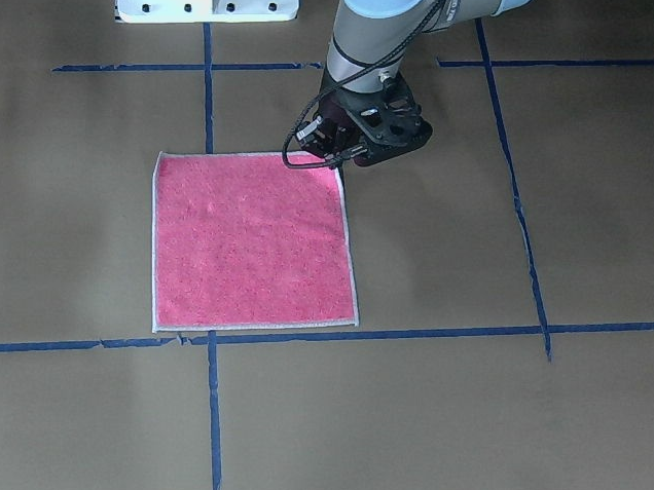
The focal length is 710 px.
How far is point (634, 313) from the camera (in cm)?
87.5
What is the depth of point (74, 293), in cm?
84.7
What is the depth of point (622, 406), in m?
0.820
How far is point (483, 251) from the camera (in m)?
0.896
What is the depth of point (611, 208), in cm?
92.9
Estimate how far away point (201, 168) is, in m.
0.924
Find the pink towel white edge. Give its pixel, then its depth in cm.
(241, 240), 88.6 cm
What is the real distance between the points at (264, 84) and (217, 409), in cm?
45.7
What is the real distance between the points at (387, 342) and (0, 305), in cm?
46.1
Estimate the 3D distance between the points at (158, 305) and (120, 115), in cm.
28.1
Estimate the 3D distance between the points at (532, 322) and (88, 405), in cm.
53.5
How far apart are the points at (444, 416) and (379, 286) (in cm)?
17.2
